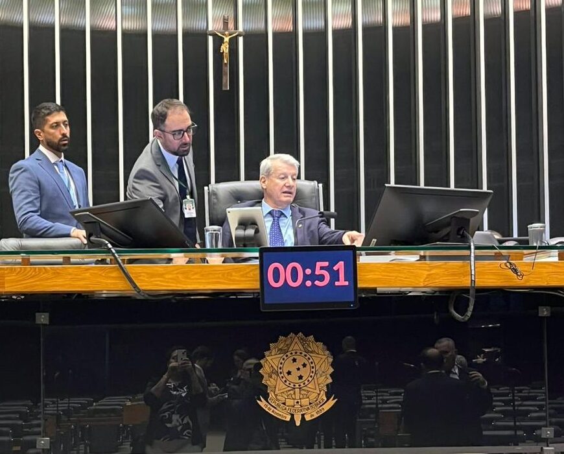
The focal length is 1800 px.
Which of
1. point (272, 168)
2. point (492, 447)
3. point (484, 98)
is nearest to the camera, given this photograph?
point (492, 447)

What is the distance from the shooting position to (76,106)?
11492mm

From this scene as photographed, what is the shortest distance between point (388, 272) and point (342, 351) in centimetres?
37

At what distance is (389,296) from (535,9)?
746 centimetres

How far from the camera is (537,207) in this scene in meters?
11.6

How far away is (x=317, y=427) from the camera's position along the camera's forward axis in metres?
4.36

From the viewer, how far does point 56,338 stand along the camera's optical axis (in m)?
4.37

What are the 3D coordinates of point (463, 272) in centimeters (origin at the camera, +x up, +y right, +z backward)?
(-10, 42, -414)

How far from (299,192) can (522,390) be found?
370 cm

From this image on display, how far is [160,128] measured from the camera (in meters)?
7.79

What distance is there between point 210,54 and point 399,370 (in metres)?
7.23

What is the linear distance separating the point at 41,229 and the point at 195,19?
179 inches

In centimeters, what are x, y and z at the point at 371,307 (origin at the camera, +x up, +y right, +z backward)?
(-20, 22, -445)

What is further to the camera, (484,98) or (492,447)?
(484,98)

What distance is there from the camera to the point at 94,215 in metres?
4.49

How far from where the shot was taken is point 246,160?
11.5m

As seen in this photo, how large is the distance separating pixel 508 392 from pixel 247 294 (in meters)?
0.69

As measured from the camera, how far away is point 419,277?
4.14m

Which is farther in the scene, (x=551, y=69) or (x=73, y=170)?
(x=551, y=69)

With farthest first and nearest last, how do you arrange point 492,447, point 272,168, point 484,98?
1. point 484,98
2. point 272,168
3. point 492,447

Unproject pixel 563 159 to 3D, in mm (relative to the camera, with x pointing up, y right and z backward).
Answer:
(432, 1792, -11445)

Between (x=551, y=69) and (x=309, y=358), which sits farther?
(x=551, y=69)

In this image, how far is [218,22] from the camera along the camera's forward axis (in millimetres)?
11602
